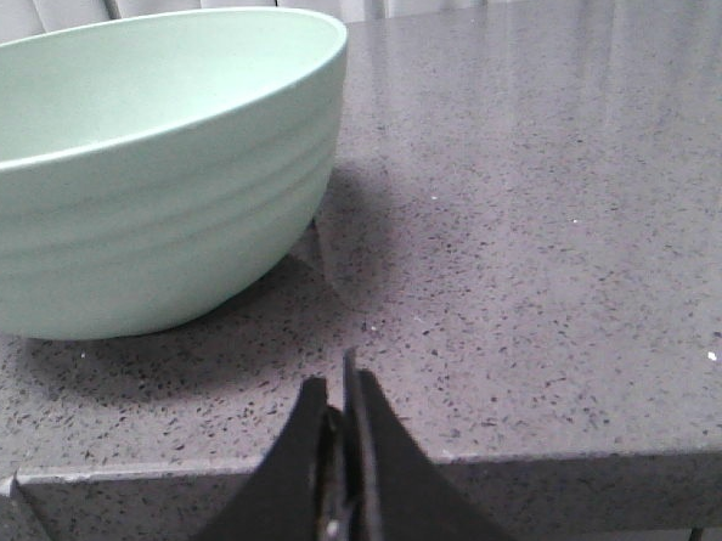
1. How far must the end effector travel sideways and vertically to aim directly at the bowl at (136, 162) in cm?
left by 5.3 centimeters, up by 3.9 centimeters
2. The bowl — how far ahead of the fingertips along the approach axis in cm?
approximately 5.5 centimeters
